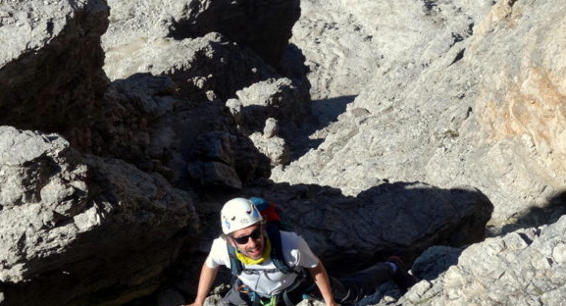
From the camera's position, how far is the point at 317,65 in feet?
88.9

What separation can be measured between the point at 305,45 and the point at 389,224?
654 inches

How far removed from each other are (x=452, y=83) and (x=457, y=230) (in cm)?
567

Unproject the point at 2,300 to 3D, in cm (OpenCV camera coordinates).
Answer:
(-364, 191, 979)

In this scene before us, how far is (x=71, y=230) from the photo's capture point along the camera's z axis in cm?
923

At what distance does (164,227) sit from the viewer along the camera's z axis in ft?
35.3

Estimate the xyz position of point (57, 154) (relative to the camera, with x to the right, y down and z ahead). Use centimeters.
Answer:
(-270, 2, 910)

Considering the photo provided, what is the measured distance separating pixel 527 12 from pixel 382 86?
229 inches

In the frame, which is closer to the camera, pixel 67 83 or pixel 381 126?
pixel 67 83

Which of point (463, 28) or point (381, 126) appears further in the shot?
point (463, 28)

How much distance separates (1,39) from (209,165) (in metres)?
4.90

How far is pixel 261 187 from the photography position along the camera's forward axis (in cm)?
1372

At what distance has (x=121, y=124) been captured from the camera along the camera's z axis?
43.8 ft

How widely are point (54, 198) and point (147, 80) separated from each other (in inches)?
293

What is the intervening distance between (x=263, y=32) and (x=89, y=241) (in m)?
14.0

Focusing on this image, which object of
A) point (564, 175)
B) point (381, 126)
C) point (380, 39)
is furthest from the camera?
point (380, 39)

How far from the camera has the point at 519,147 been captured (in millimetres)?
13656

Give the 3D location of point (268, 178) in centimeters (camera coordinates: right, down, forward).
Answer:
(-30, 49, 1528)

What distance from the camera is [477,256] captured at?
8.00m

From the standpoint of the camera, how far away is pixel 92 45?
1134cm

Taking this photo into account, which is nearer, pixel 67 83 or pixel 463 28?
pixel 67 83

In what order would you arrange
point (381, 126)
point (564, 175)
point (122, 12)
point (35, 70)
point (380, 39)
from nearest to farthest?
point (35, 70)
point (564, 175)
point (381, 126)
point (122, 12)
point (380, 39)

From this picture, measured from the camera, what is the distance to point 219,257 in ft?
26.7
